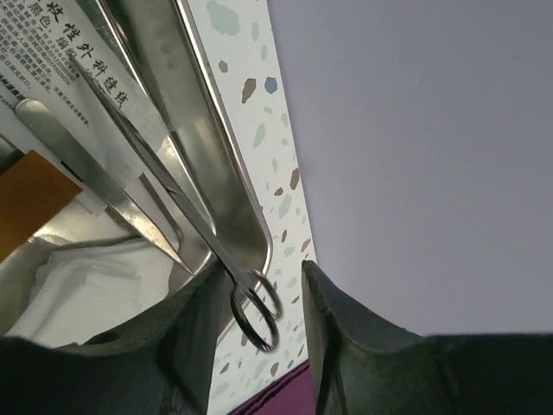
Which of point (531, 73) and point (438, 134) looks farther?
point (438, 134)

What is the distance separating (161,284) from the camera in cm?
19.1

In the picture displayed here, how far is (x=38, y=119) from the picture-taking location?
12.6cm

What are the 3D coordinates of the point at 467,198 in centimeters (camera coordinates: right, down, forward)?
(13.2, -0.8, 23.8)

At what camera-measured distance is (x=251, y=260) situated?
22.7 centimetres

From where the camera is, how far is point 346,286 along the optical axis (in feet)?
1.407

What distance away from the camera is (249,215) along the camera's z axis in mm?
208

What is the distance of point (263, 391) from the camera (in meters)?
0.400

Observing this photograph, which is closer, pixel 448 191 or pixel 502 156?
pixel 502 156

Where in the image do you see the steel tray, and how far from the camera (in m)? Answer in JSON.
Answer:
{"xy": [216, 147], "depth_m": 0.175}

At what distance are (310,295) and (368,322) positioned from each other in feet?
0.103

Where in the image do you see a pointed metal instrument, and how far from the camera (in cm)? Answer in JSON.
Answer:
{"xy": [113, 181], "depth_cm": 16.0}

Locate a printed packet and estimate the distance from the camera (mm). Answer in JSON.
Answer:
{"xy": [77, 42], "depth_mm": 130}

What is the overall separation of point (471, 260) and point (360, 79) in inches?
6.77

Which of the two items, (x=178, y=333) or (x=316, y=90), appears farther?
(x=316, y=90)

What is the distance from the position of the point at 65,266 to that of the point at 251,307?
0.657 ft

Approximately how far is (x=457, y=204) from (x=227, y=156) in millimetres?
175

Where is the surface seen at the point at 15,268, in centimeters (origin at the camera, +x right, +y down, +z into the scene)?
(-11.1, 2.4, 13.8)

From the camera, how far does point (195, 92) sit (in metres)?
0.153

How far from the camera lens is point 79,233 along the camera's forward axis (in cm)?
15.5
